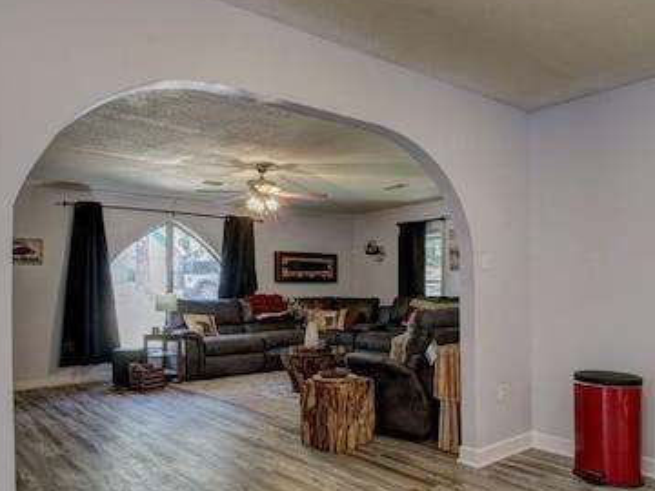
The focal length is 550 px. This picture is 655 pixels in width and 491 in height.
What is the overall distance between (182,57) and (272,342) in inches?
226

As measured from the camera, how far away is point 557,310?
12.4 feet

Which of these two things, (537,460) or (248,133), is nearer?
(537,460)

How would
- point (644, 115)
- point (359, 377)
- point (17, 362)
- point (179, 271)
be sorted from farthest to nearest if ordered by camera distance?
point (179, 271) → point (17, 362) → point (359, 377) → point (644, 115)

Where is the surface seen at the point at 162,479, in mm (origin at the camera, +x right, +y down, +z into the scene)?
(-1029, 1489, 3507)

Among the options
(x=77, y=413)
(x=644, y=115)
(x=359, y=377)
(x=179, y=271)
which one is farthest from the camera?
(x=179, y=271)

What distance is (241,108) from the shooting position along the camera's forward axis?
4116mm

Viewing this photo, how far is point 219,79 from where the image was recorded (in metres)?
2.62

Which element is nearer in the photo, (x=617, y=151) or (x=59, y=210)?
(x=617, y=151)

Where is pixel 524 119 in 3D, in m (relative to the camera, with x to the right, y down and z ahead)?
(1.49, -0.95, 4.05)

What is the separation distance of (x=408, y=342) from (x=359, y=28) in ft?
7.37

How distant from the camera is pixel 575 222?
12.2ft

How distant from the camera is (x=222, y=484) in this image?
11.0 ft

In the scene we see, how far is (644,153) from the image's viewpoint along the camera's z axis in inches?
132

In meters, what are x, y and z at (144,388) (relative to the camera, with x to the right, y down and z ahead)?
(-2.11, 1.70, 6.62)

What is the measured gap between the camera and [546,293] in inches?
152

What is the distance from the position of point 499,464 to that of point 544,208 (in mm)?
1870

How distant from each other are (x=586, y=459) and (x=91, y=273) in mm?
6241

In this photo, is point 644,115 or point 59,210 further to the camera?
point 59,210

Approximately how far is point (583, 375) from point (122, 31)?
10.1 feet

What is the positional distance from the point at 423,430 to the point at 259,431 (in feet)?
4.61

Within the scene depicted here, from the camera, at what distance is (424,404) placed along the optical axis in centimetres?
401

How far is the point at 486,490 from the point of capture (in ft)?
9.96
